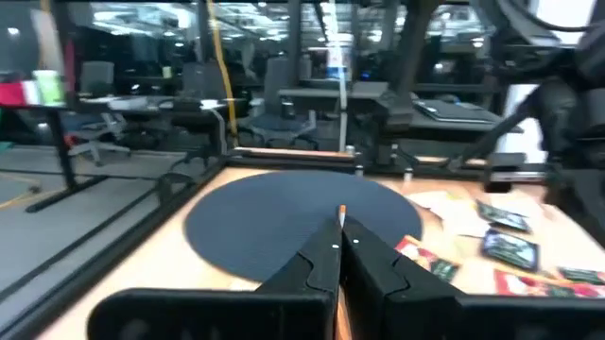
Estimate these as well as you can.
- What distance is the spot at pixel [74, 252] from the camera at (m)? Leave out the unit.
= 1.80
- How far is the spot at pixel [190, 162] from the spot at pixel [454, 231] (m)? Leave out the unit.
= 3.30
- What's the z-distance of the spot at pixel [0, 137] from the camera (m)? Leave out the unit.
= 3.66
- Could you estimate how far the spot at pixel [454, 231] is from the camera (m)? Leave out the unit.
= 0.46
